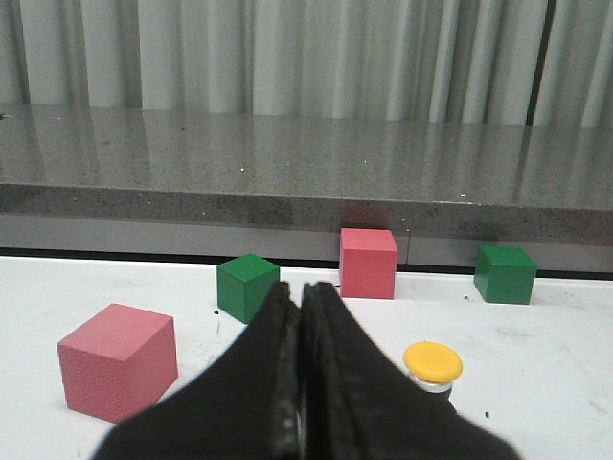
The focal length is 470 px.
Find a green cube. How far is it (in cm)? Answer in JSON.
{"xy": [505, 272], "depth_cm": 51.6}
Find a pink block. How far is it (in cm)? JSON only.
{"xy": [118, 358], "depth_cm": 32.6}
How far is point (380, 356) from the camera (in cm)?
8.4
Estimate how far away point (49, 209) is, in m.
0.583
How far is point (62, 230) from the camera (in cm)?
59.5
